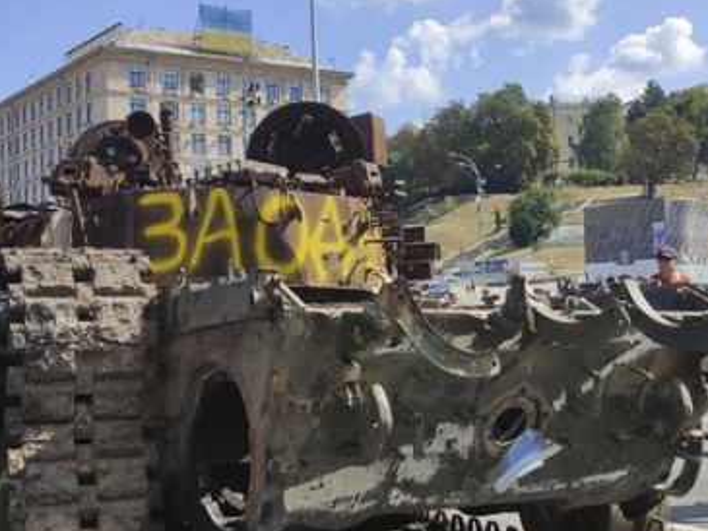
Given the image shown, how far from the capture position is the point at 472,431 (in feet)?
13.8

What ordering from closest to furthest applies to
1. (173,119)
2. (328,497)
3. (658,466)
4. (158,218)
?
(328,497)
(658,466)
(158,218)
(173,119)

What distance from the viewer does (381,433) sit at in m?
3.83

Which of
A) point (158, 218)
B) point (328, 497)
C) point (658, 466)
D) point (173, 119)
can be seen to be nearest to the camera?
point (328, 497)

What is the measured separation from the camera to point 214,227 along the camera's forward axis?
18.7 ft

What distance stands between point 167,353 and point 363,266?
2045mm

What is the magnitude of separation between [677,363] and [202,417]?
207 cm

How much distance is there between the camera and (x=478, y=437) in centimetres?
422

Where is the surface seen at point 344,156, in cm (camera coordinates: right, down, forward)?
(-6, -73, 721)

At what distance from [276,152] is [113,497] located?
11.9 ft

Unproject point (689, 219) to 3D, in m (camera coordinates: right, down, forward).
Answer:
(18.60, -2.52, 59.13)

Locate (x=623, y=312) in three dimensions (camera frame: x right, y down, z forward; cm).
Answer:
(107, 19, 424)

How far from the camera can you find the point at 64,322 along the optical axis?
14.0ft

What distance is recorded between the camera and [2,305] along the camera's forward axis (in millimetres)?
4683

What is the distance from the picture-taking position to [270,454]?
12.6 ft

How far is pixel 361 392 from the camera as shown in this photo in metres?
3.80

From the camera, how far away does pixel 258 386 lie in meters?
3.76

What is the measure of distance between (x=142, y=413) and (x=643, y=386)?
210 cm

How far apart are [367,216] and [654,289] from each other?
2.19 metres

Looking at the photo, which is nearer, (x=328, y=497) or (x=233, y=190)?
(x=328, y=497)

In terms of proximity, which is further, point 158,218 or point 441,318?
point 158,218

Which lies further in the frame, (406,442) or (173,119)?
(173,119)

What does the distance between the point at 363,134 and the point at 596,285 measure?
2838mm
